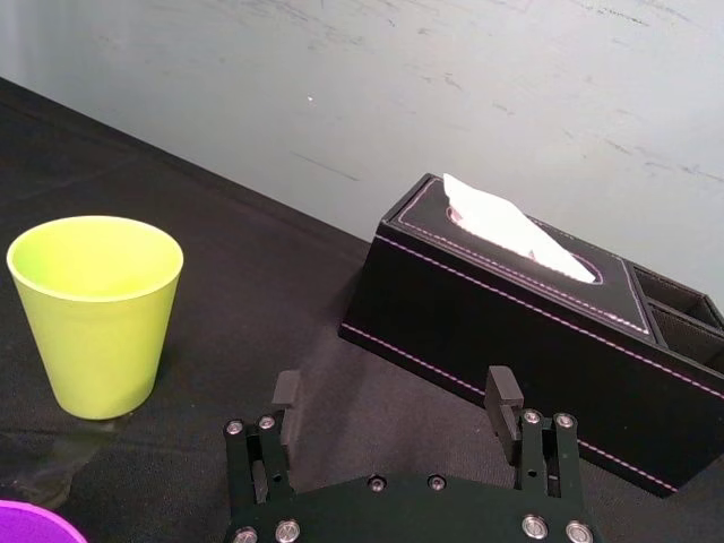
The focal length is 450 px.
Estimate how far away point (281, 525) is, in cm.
11.3
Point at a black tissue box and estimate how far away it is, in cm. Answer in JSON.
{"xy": [619, 351], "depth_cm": 24.7}
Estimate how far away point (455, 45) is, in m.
0.568
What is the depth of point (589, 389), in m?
0.264
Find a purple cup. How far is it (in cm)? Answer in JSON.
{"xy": [26, 523], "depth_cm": 10.9}
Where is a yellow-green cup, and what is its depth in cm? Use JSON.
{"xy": [96, 277], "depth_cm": 21.4}
